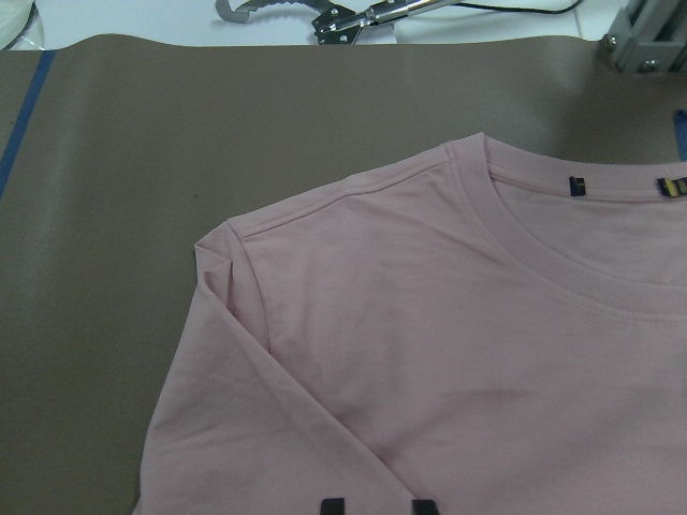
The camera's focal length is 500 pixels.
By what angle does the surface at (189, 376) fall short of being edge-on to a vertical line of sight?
90°
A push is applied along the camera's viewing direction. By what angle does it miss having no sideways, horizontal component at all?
25°
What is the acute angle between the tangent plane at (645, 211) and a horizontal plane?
0°
